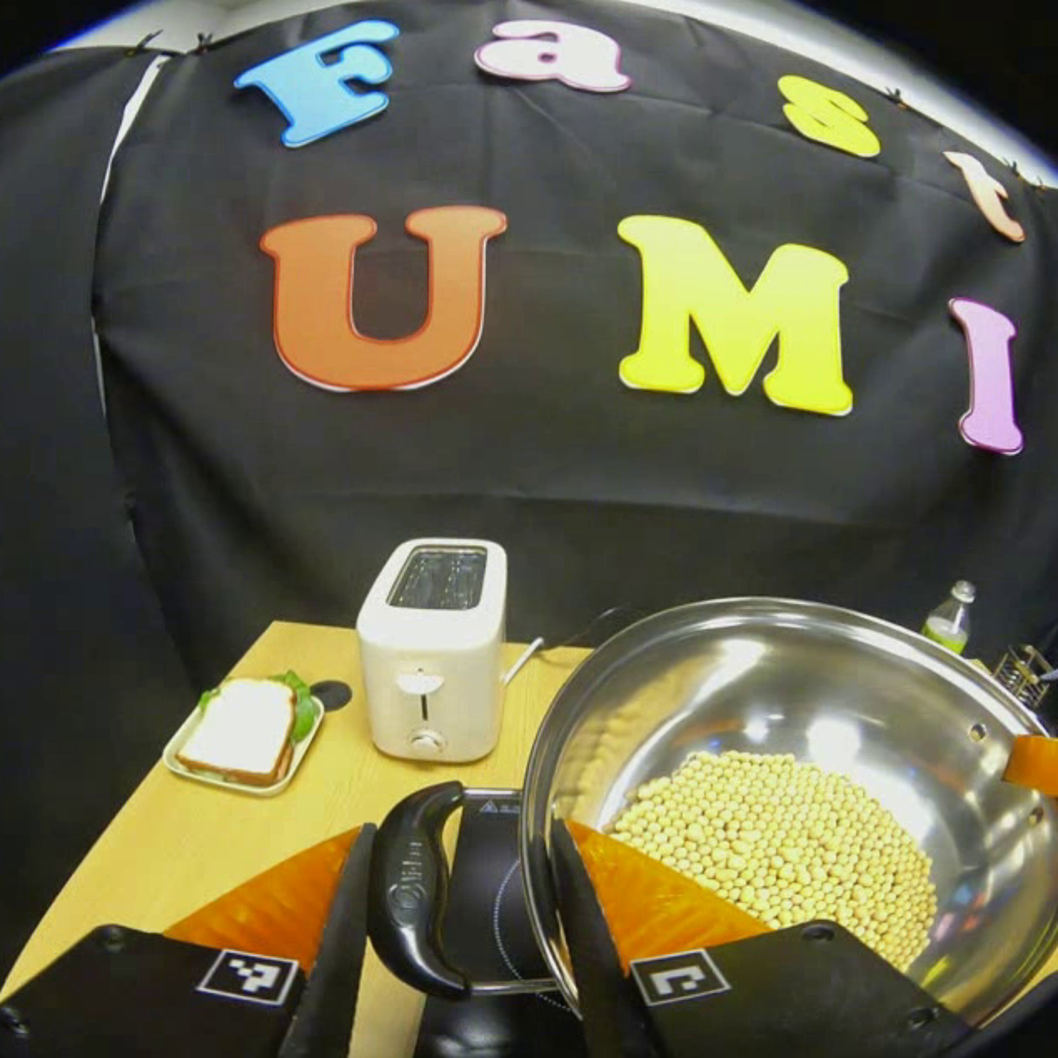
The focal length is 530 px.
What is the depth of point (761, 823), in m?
0.172
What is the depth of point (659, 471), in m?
0.647
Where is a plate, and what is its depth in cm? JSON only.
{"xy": [256, 785], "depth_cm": 41.0}
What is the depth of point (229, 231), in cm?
47.5
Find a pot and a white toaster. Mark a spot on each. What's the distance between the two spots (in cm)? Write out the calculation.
Pot: pixel (835, 695), depth ≈ 21.2 cm
White toaster: pixel (431, 648), depth ≈ 40.7 cm
Offset in the image plane ≈ 20.8 cm
Depth offset = 40.7 - 21.2 = 19.5 cm
Total distance = √(offset in the image plane² + depth offset²) = √(20.8² + 19.5²) = 28.5 cm
